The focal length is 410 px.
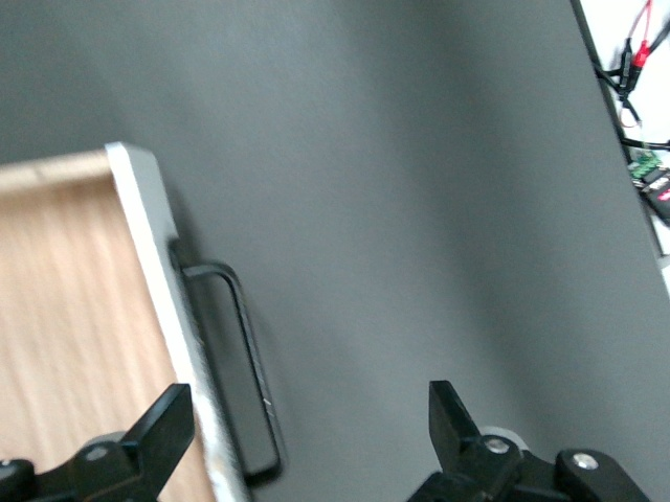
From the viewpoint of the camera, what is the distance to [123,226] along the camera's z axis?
266 millimetres

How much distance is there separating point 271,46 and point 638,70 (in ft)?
1.197

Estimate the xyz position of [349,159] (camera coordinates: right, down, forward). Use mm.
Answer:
(10, -89, 376)

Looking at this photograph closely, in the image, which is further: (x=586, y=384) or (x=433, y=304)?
(x=586, y=384)

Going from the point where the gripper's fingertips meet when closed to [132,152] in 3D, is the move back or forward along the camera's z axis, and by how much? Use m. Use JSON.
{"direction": "forward", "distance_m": 0.046}

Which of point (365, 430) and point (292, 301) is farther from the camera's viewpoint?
point (365, 430)

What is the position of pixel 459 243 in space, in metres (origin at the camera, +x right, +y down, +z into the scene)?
(0.121, -0.012, 0.405)

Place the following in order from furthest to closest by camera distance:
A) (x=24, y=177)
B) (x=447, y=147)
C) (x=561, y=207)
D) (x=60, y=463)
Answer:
(x=561, y=207)
(x=447, y=147)
(x=60, y=463)
(x=24, y=177)

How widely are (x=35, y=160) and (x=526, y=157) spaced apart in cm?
44.7

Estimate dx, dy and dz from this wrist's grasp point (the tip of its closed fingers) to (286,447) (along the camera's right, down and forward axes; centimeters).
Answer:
(-4.4, 13.9, 25.9)

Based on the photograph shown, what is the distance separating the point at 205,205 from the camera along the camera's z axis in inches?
14.47

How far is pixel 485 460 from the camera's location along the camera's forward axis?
100mm

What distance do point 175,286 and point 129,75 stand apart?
21.9cm

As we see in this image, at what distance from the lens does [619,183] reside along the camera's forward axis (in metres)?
0.414

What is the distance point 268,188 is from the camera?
372mm

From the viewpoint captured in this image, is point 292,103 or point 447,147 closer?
point 292,103

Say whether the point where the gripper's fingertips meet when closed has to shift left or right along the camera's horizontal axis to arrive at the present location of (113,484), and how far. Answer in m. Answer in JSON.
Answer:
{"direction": "left", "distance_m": 0.039}

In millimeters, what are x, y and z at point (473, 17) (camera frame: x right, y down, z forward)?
(123, -217, 366)

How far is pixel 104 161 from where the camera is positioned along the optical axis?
20.9 centimetres

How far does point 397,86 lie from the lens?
1.212ft

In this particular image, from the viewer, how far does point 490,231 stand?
0.407 meters

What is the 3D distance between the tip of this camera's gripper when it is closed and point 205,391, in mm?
108

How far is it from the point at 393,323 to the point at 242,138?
230 millimetres

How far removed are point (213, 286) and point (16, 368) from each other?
0.516 feet

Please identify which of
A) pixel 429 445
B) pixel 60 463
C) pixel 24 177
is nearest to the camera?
pixel 24 177

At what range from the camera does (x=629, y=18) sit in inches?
15.60

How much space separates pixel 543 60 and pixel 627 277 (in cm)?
24.8
